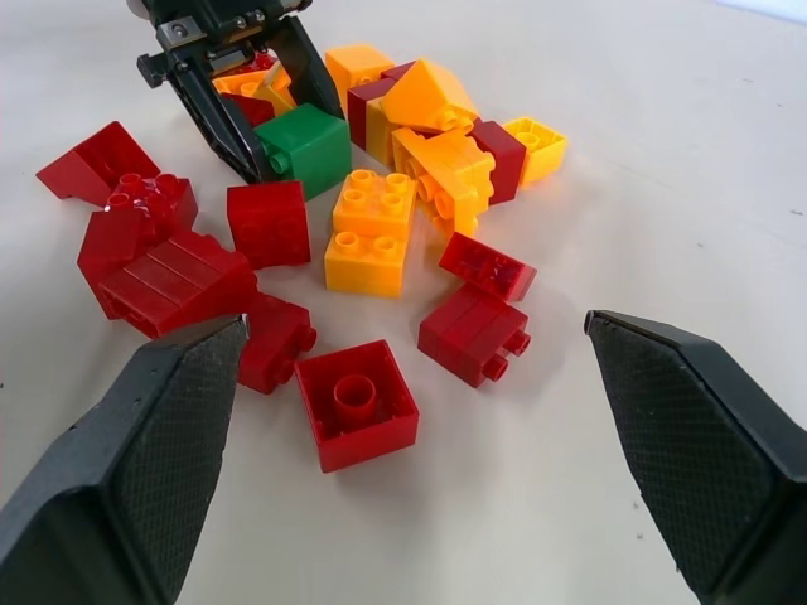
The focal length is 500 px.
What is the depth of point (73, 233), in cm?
22.5
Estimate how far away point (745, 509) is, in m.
0.061
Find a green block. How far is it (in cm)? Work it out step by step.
Location: (307, 141)
Opposite edges: (272, 168), (348, 130)
Size in the image = sqrt((348 - 272)^2 + (168 - 130)^2) = 85 px
Real size: about 4.2 cm
Distance from the camera = focal length * real size / size in the image = 500 * 4.2 / 85 = 24.7 cm
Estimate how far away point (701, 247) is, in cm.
23.1
